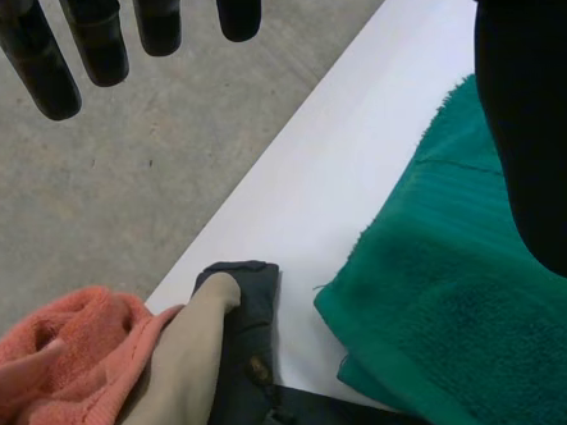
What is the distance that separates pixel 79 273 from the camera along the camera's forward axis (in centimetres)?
58.3

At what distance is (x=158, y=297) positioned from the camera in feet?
1.907

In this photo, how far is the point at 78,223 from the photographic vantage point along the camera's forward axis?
0.574m

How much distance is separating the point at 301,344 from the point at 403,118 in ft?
0.618

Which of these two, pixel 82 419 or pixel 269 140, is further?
pixel 269 140

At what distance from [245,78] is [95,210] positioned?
239 mm

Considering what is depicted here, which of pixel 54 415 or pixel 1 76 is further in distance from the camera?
pixel 1 76

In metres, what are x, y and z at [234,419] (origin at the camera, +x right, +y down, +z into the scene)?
(-0.023, 0.096, 0.229)

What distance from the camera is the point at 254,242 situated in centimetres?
44.8

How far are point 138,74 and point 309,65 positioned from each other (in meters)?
0.210

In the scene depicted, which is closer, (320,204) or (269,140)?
(320,204)

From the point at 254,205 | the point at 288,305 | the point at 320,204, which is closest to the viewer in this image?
the point at 288,305

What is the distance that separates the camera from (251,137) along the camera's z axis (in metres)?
0.628

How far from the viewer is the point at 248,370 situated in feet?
0.832

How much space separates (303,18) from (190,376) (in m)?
0.518

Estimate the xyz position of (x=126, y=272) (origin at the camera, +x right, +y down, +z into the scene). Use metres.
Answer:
(-0.192, 0.073, 0.601)

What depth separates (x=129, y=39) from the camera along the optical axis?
1.837 feet

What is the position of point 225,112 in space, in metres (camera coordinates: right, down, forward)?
(-0.071, -0.122, 0.612)

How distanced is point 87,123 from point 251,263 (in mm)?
325

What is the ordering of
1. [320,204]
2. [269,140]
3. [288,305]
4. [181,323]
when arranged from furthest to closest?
[269,140] > [320,204] > [288,305] > [181,323]

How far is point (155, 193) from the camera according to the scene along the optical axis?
59.8 cm

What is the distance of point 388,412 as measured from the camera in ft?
0.665

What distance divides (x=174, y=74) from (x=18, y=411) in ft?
1.461
